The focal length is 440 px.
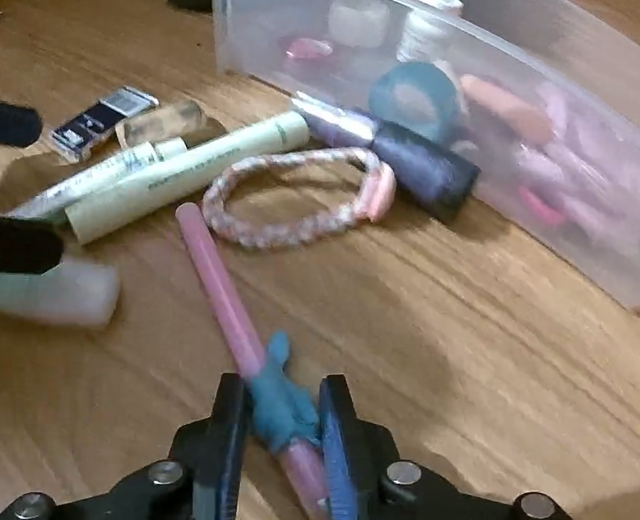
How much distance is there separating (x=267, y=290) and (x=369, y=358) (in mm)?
42

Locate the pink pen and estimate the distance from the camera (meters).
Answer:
(216, 293), 0.141 meters

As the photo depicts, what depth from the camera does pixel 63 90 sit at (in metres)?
0.208

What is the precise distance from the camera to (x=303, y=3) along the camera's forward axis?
17.1cm

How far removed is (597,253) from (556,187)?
3.6cm

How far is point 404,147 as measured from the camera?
171 mm

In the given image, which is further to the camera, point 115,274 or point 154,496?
point 115,274

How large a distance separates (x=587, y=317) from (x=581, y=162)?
6.7 centimetres

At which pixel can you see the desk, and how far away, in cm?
[501,379], 14.4 cm

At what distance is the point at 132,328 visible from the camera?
0.135 m

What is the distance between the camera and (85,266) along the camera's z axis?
13.2cm

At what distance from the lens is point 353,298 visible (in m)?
0.155

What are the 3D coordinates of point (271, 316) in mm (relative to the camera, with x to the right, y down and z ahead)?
(-16, 19, 145)

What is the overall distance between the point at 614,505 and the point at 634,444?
0.092 feet

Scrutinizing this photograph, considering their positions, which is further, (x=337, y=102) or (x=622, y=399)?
(x=337, y=102)

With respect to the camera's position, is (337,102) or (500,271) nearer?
(500,271)

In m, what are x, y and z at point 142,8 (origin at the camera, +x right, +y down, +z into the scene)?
(-0.131, -0.196, 0.278)

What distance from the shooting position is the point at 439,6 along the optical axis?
0.687ft

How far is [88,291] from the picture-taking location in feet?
0.413
